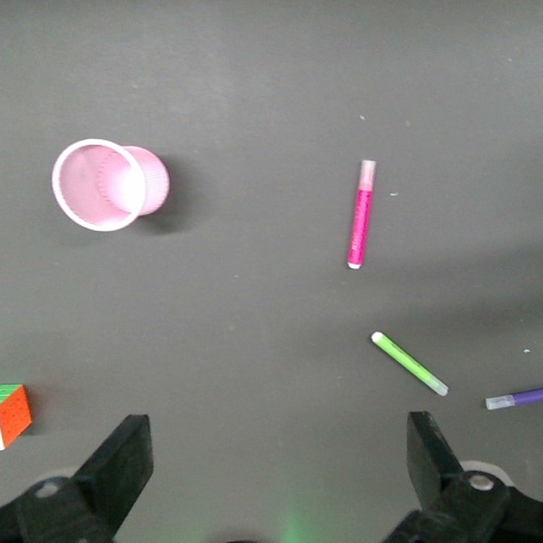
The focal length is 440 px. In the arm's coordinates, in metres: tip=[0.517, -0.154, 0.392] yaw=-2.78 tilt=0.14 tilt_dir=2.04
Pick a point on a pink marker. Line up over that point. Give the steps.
Pink marker: pixel (359, 234)
Spot straight below the gripper: (296, 254)
Offset right in the picture ≈ 0.078 m
Offset up in the picture ≈ 0.025 m
Picture right, in the arm's axes = (cos(yaw), sin(yaw)) = (cos(-2.78), sin(-2.78)) = (-0.935, -0.354)
Picture up, in the arm's axes = (-sin(yaw), cos(yaw)) = (0.354, -0.935)
Move = offset right × picture right + offset up × picture up = 0.078 × (-0.935, -0.354) + 0.025 × (0.354, -0.935) = (-0.064, -0.051) m
Goal = tip + move = (0.517, -0.154) + (-0.064, -0.051) = (0.453, -0.205) m
Length of the move = √((-0.064)² + (-0.051)²) = 0.082 m
Already lined up (within 0.02 m)? 0.082 ≥ 0.02, so no
